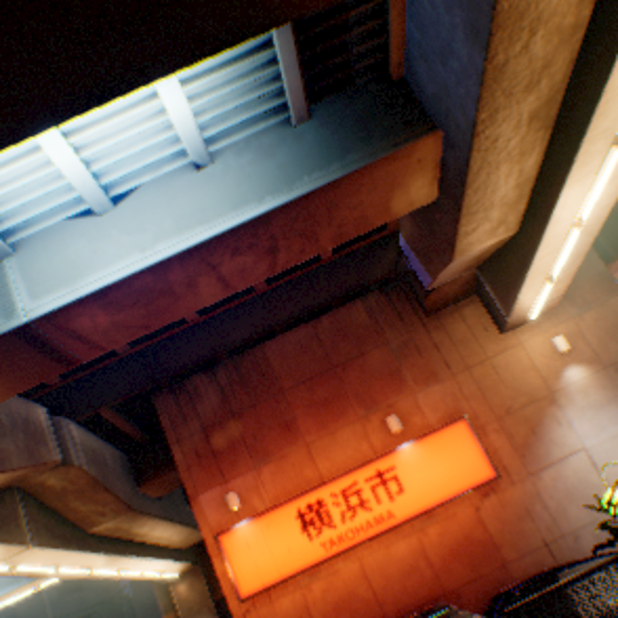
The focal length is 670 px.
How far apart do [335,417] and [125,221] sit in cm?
826

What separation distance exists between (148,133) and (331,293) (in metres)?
8.88

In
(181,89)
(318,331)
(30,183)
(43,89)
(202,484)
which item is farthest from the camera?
(318,331)

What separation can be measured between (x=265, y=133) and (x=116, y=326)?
4176 millimetres

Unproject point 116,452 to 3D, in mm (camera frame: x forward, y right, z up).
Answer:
(20058, -5787, -4342)

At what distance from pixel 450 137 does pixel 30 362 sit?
310 inches

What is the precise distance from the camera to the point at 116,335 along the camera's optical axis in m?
11.9

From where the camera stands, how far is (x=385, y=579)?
1543 cm

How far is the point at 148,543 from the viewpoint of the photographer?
23608mm

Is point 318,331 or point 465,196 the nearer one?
point 465,196

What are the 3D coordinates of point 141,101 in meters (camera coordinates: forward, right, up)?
(9.78, -2.41, 2.97)

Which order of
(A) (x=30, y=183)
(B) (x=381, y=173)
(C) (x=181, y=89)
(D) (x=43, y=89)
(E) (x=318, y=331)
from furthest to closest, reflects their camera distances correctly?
(E) (x=318, y=331), (B) (x=381, y=173), (A) (x=30, y=183), (C) (x=181, y=89), (D) (x=43, y=89)

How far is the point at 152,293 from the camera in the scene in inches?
443

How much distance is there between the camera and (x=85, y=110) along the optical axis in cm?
744

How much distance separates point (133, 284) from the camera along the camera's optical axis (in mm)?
10784

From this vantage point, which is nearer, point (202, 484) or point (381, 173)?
point (381, 173)

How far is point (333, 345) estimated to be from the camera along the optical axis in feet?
58.3

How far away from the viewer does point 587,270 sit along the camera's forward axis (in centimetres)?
1770

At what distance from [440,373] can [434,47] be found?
369 inches

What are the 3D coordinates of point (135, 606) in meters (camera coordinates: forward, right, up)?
(39.59, -10.38, -17.81)

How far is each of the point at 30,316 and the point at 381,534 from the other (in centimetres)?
965

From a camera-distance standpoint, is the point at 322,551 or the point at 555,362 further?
the point at 555,362

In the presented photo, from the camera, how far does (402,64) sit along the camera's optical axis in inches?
432
